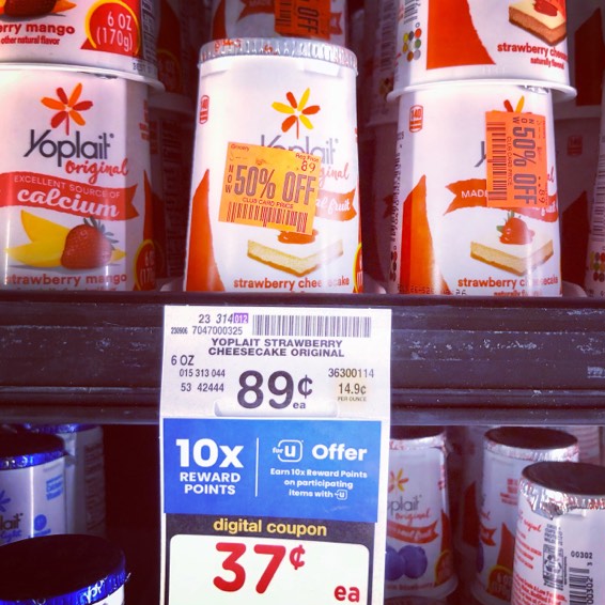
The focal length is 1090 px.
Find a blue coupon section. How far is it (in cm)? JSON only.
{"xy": [273, 467], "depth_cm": 39.1}
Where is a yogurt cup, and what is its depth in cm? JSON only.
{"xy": [275, 169], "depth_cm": 41.1}
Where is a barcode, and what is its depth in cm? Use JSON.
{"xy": [311, 326], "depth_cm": 38.2}
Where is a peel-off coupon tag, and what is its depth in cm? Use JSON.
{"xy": [269, 187], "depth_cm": 41.2}
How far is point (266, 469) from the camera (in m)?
0.392
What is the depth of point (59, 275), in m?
0.413
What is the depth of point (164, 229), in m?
0.510
